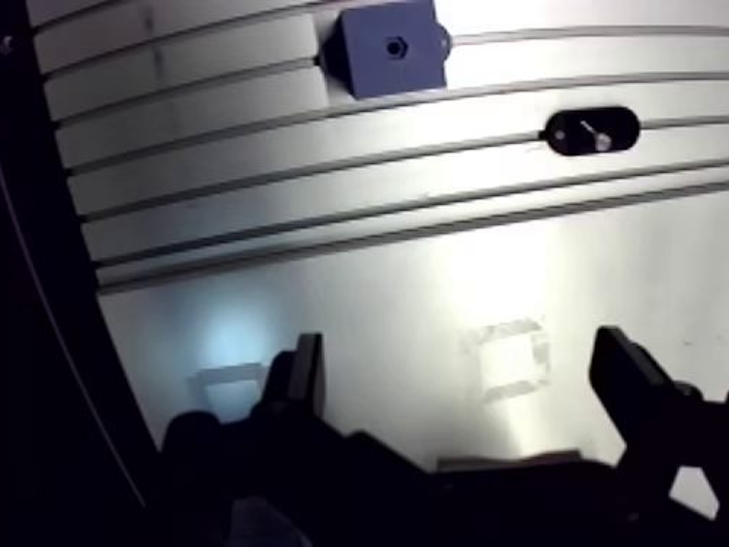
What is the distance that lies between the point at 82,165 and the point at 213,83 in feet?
0.513

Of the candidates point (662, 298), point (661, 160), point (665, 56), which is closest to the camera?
point (665, 56)

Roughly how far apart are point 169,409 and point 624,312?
52.2 cm

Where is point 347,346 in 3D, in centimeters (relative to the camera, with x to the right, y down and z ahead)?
(-1.8, 7.5, 57.0)

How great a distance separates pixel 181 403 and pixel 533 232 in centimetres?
41.6

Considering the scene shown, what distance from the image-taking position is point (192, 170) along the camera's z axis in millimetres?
505

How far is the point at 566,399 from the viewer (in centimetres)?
61.5

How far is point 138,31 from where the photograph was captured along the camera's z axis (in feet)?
1.478

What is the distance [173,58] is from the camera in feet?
1.521

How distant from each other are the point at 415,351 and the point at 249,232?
0.685ft

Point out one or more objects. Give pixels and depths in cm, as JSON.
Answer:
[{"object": "table", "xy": [476, 277], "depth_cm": 55.2}]

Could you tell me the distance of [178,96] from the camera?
18.82 inches

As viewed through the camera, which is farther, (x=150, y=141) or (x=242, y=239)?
(x=242, y=239)

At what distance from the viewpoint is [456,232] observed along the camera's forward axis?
53.4cm

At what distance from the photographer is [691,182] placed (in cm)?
53.9

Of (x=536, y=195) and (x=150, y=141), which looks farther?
(x=536, y=195)

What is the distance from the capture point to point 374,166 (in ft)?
1.693

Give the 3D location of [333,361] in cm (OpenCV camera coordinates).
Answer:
(-3.2, 9.2, 57.7)
